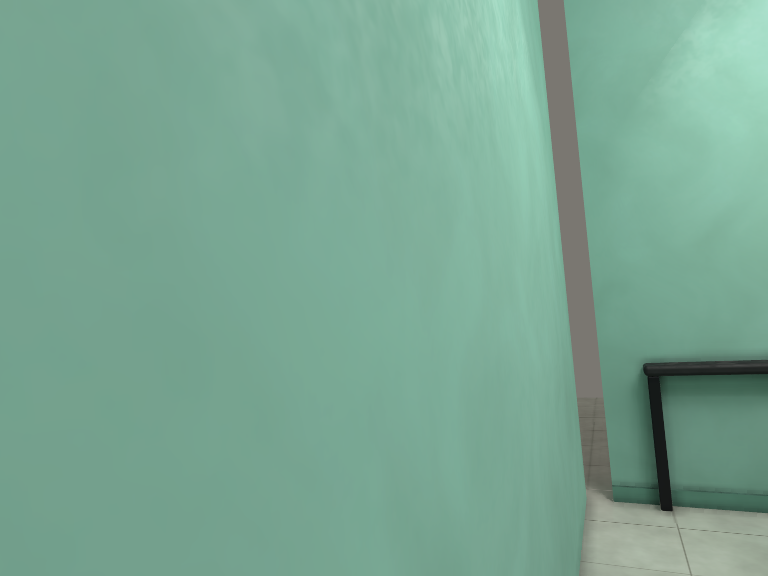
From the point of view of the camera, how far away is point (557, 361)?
4.939ft

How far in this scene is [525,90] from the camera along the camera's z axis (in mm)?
1395

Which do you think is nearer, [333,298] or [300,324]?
[300,324]

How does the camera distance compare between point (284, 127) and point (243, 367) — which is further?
point (284, 127)

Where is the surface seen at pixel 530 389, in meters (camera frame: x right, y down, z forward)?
(0.292, 0.202, 1.001)

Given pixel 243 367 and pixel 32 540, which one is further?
pixel 243 367

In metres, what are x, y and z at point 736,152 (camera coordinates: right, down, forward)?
(1.271, -0.488, 1.810)

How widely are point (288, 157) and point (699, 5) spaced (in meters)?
2.20

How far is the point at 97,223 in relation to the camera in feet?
0.58

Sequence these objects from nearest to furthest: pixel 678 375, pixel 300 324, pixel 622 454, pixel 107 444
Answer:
pixel 107 444 → pixel 300 324 → pixel 678 375 → pixel 622 454

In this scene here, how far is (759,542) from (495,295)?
152.8 cm

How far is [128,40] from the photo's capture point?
19.5cm

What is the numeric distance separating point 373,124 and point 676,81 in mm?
1953

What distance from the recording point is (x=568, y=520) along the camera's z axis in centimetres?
138.8

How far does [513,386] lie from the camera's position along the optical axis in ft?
2.77

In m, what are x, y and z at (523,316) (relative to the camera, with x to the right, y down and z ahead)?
(0.279, 0.057, 1.005)

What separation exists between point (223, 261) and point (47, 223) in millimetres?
80

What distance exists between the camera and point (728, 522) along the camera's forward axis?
5.696 feet

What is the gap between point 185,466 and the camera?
0.20 m

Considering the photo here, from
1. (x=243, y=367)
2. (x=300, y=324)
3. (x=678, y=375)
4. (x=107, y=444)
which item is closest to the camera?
(x=107, y=444)

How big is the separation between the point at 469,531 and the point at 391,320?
0.945ft

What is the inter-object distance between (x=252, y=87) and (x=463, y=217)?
0.41 meters

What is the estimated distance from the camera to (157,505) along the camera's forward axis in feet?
0.62
